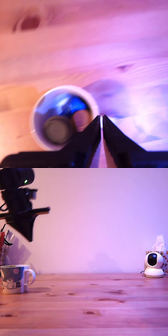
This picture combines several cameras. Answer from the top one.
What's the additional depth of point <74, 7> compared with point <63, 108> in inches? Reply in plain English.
Point <74, 7> sits 2.0 in further back.

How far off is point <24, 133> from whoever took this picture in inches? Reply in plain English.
11.3 in.

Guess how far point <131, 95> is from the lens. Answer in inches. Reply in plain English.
Looks like 11.3 in.

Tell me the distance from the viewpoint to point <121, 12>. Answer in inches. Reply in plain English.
Somewhere near 12.4 in.

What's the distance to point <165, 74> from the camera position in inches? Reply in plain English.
Roughly 11.4 in.

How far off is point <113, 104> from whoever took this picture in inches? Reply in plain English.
The depth is 11.3 in.

